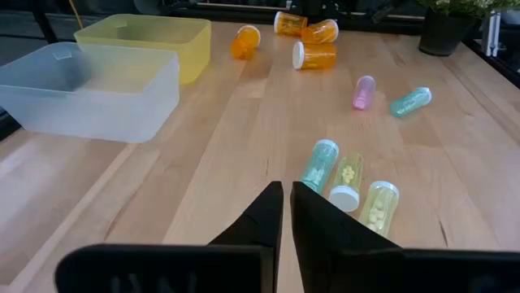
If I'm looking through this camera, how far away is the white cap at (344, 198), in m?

It's roughly 0.241 m from the lens.

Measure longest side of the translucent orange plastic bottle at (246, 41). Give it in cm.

Approximately 7.2 cm.

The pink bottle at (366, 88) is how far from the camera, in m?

Approximately 0.393 m.

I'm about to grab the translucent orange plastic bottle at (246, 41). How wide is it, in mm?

Something like 43 mm.

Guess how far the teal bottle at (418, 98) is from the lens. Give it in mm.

It's about 374 mm away.

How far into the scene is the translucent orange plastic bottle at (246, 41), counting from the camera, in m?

0.515 m or so.

